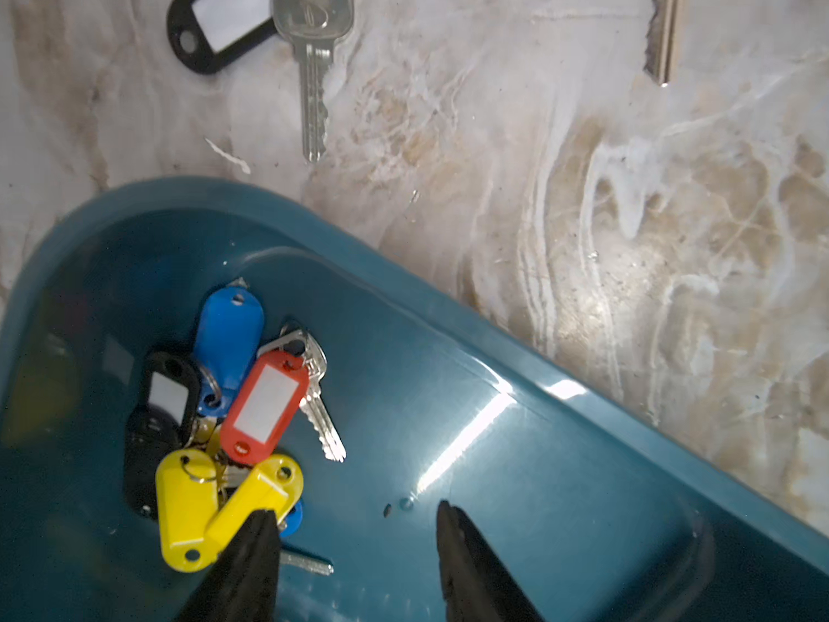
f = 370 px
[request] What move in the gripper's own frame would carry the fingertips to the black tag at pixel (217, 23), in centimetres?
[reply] left by 4.6cm, up by 11.2cm and forward by 8.3cm
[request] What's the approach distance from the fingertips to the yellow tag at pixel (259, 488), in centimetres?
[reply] 4.1cm
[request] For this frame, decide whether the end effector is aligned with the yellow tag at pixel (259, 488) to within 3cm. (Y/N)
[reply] N
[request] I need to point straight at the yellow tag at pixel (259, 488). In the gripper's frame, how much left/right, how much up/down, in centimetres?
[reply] left by 4.0cm and down by 3.5cm
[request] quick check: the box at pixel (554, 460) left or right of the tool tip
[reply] right
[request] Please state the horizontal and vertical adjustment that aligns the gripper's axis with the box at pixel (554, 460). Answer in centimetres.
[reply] right by 7.4cm and down by 2.2cm
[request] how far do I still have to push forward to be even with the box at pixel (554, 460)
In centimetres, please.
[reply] 4.1cm
